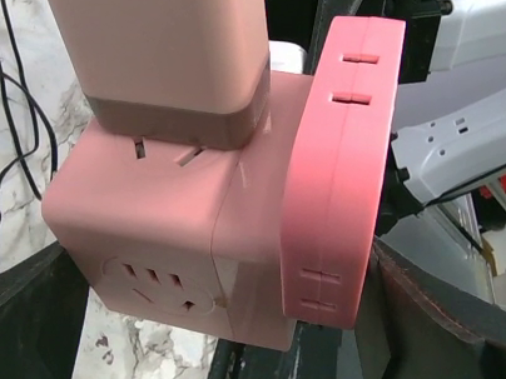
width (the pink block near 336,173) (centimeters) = 1.7
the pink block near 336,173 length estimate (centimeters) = 7.2
